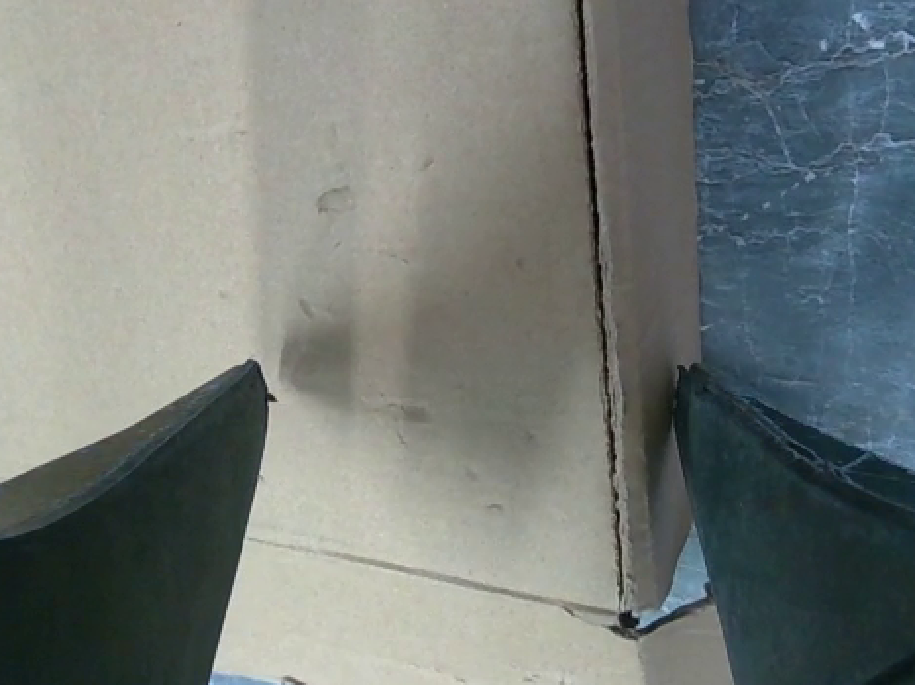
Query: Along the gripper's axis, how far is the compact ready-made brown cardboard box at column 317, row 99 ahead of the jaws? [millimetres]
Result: 31 millimetres
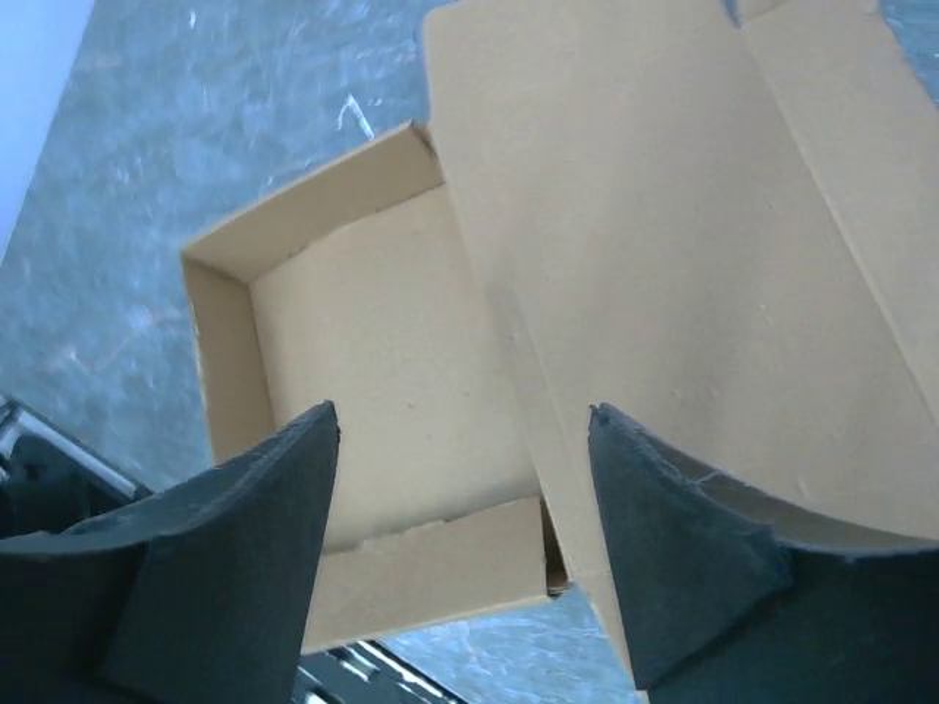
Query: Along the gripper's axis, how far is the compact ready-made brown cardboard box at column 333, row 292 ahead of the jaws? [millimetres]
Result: 203 millimetres
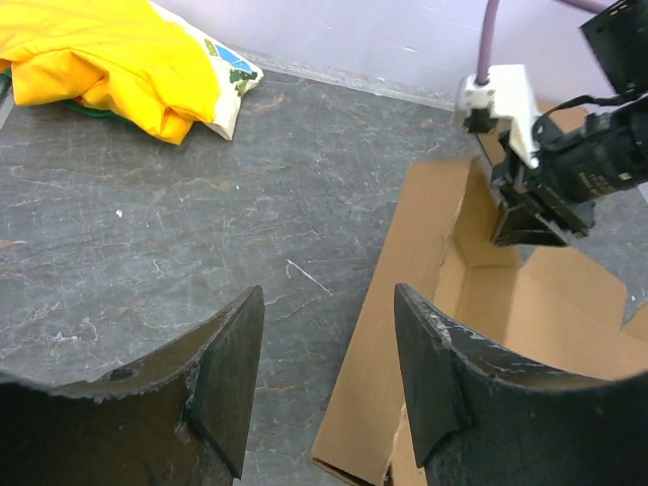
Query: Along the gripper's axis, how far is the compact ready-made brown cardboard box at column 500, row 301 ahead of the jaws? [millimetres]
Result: 148 millimetres
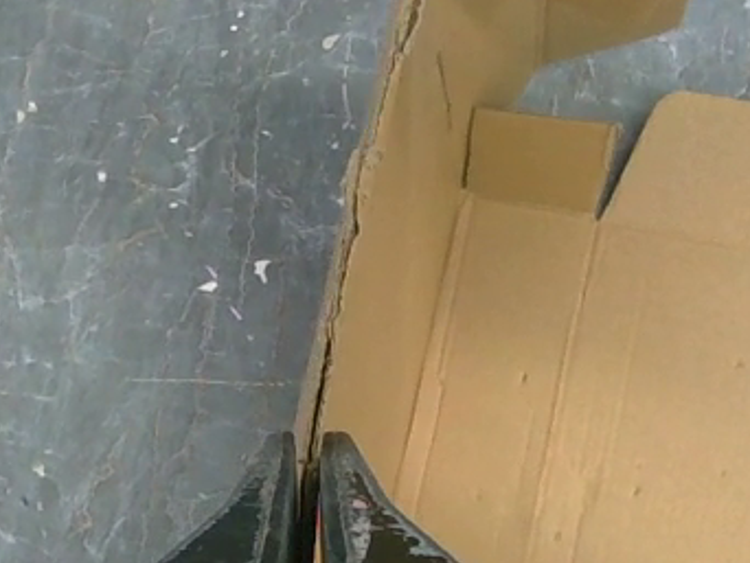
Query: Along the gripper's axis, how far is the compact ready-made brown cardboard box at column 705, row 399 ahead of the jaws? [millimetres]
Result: 114 millimetres
